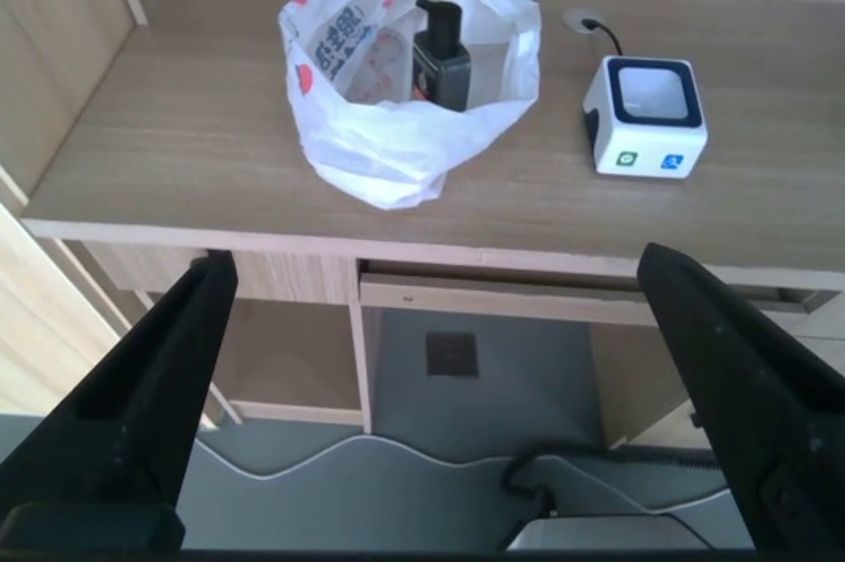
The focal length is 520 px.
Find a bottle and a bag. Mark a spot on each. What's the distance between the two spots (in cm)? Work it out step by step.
Bottle: at (441, 73), depth ≈ 47.6 cm
Bag: at (384, 142), depth ≈ 45.8 cm
Offset across the image ≈ 8.7 cm
Depth offset = 47.6 - 45.8 = 1.8 cm
Total distance = √(offset across the image² + depth offset²) = √(8.7² + 1.8²) = 8.9 cm
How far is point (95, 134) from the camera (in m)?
0.550
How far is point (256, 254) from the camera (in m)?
0.535
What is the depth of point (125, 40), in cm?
64.3
